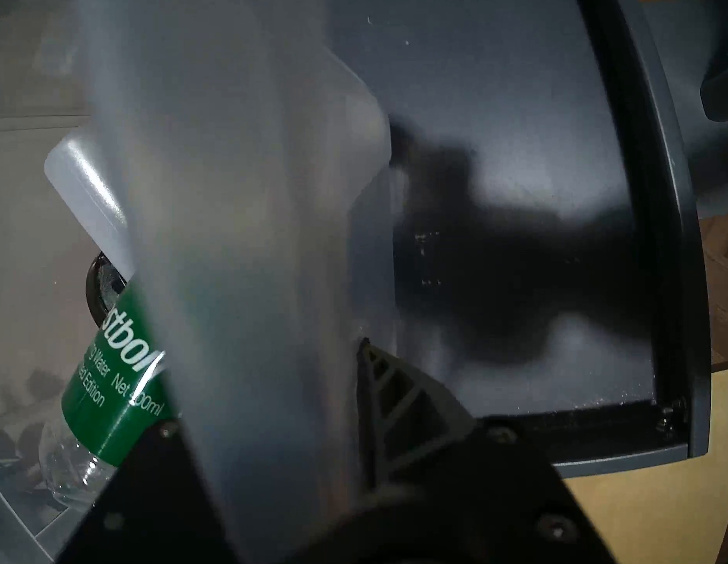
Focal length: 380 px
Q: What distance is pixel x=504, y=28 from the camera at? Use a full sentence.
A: From the lens, pixel x=504, y=28 is about 239 mm away.
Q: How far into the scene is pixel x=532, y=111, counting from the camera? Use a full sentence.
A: In this image, the depth of pixel x=532, y=111 is roughly 243 mm.
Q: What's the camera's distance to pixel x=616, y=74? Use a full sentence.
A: The picture puts pixel x=616, y=74 at a depth of 210 mm.
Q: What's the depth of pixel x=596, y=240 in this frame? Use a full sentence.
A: Pixel x=596, y=240 appears at a camera distance of 244 mm.
